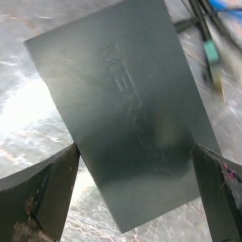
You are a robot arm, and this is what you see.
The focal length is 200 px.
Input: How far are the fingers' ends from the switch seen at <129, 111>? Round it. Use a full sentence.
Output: From the fingertips, the distance to the switch seen at <129, 111> comes to 3 cm.
